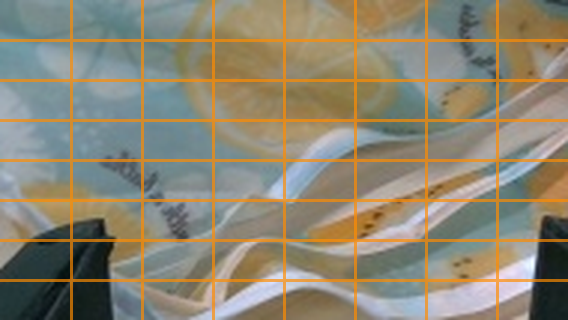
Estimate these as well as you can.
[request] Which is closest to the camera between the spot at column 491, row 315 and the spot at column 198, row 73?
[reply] the spot at column 198, row 73
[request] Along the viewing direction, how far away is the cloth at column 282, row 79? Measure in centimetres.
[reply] approximately 12.9 cm
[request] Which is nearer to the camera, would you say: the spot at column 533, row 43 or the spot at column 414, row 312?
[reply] the spot at column 414, row 312
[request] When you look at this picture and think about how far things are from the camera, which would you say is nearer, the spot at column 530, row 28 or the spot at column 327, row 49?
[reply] the spot at column 327, row 49
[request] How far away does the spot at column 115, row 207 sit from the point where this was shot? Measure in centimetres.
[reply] approximately 12.6 cm
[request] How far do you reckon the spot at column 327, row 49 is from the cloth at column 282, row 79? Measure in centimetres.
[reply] approximately 1.0 cm
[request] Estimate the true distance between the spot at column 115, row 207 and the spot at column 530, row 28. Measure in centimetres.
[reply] approximately 13.8 cm
